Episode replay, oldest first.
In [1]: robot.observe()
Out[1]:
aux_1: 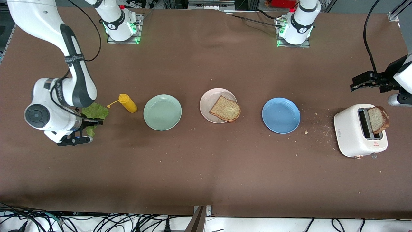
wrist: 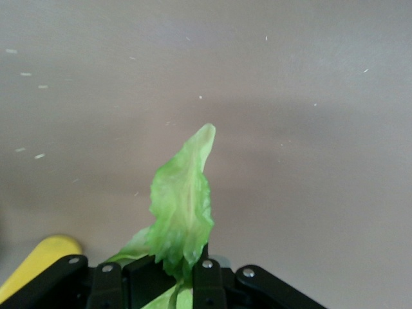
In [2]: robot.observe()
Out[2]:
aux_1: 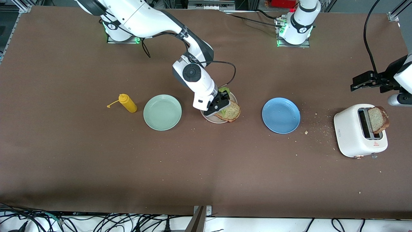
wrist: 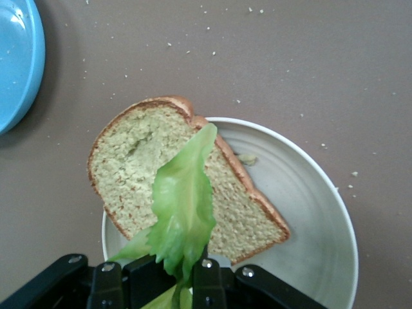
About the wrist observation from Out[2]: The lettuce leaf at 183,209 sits 13 cm from the camera.
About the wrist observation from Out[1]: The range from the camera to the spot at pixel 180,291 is 13 cm.
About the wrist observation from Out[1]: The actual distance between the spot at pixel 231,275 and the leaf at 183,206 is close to 4 cm.
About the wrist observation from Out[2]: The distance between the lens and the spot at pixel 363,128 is 17 cm.
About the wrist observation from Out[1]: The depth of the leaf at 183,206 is 14 cm.
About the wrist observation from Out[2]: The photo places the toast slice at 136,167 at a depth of 19 cm.
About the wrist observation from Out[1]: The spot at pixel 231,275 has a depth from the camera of 12 cm.
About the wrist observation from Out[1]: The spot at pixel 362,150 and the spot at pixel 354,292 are 21 cm apart.
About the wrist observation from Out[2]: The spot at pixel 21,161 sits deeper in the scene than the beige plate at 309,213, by 11 cm.
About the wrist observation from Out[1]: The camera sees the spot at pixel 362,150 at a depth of 26 cm.
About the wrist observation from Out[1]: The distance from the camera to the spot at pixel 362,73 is 23 cm.
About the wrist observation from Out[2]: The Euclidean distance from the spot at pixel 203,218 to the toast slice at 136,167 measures 7 cm.
